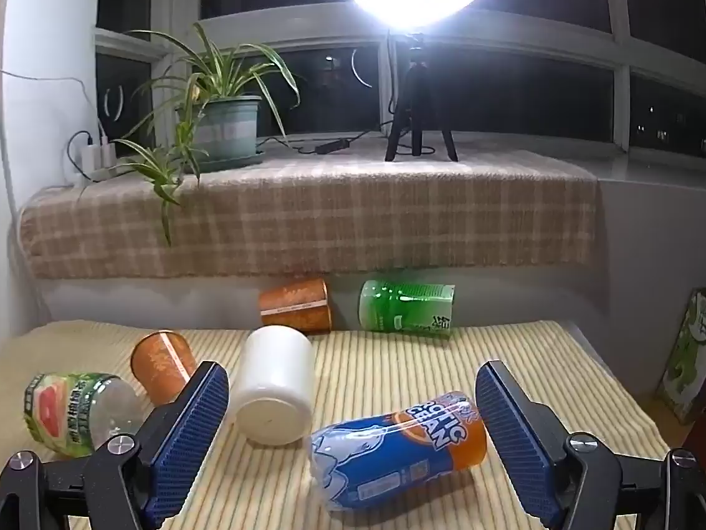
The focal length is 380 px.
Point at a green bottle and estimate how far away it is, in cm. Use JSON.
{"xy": [389, 308], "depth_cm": 45.8}
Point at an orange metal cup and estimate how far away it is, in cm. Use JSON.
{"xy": [164, 365], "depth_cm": 31.9}
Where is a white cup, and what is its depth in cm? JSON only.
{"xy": [271, 395], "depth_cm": 28.2}
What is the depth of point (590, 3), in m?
0.97
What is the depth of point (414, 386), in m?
0.38
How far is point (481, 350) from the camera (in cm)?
42.7
